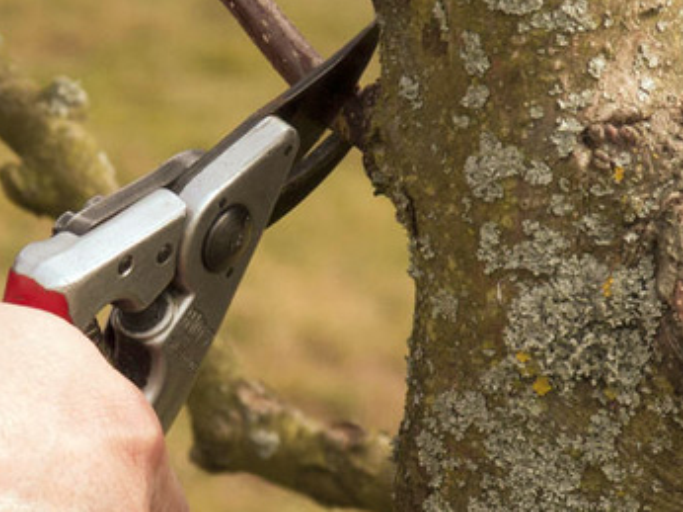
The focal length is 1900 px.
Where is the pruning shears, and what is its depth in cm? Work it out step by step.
Pixel: (186, 234)
Edge pixels: (87, 333), (376, 44)
Apparent span = sqrt((376 - 87)^2 + (333 - 44)^2) = 409 px
Actual span ≈ 11.2 cm
Distance = focal length * actual span / apparent span = 1900 * 11.2 / 409 = 52.0 cm
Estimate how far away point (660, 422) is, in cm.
44.8
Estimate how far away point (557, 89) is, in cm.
46.2
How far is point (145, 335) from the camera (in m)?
0.518
